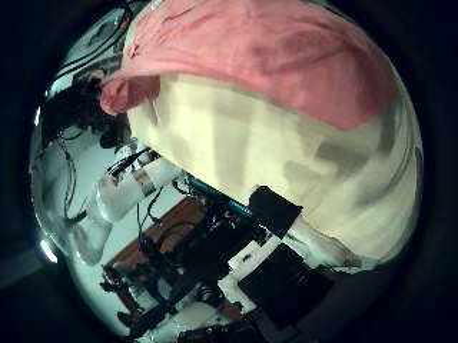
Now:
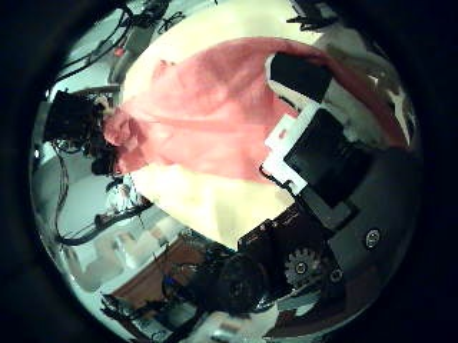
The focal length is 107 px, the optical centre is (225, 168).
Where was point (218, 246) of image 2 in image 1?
[220, 201]
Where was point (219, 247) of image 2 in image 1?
[222, 203]
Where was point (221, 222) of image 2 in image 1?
[222, 144]
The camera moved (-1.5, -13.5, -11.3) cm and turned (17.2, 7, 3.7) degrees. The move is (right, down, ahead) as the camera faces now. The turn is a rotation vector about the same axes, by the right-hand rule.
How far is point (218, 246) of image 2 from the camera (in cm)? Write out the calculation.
In image 1: (220, 201)
Lens distortion: too large to triangulate
Depth ≈ 40.9 cm
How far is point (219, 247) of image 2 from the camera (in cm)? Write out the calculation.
In image 1: (222, 203)
Lens distortion: too large to triangulate
Depth ≈ 40.4 cm
